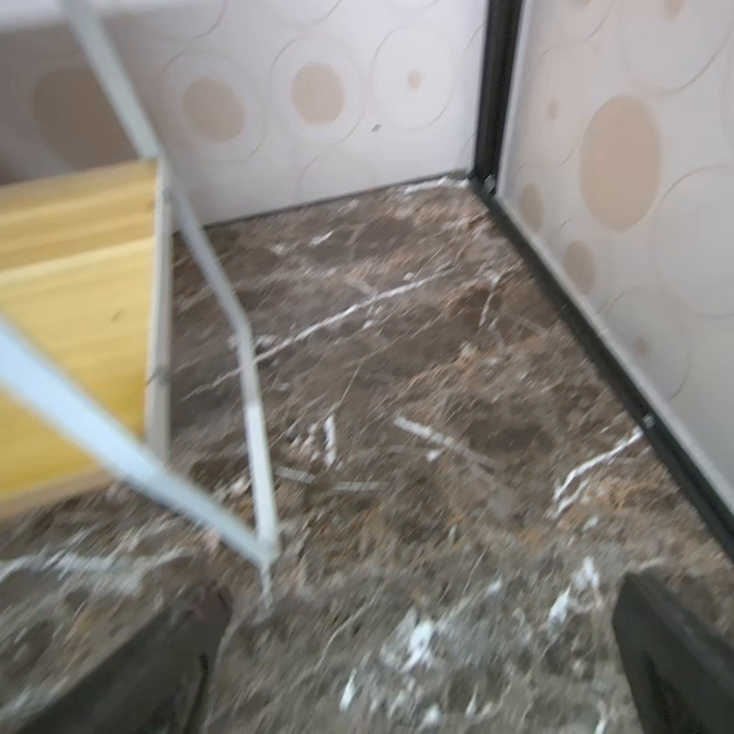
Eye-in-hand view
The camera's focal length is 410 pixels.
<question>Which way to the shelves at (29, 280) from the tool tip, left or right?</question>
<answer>Left</answer>
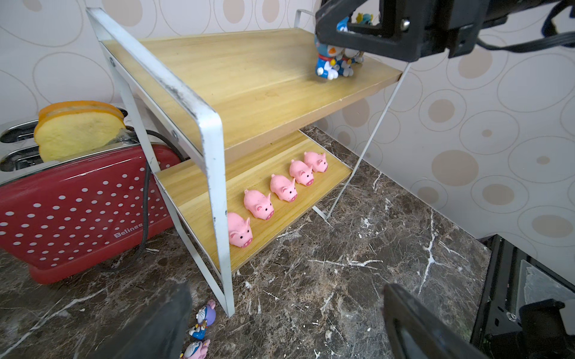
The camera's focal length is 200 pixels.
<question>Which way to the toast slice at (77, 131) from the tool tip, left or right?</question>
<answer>Left</answer>
